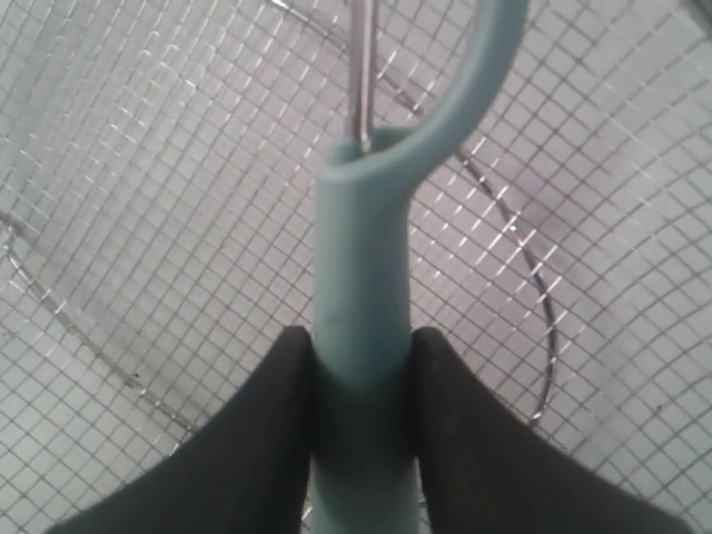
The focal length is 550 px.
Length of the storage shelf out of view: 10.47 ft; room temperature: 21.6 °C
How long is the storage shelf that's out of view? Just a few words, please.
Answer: 10.47 ft
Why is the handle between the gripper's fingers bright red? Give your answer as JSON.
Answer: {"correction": "The handle is not bright red", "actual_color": "muted teal"}
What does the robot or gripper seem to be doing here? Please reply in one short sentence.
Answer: It seems to be holding a teal-handled utensil over a wire mesh basket.
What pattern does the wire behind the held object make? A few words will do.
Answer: A crisscross grid mesh
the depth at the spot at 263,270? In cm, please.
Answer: 17.5
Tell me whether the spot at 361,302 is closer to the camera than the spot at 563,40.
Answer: yes
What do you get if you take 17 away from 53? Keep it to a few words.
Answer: It's 36
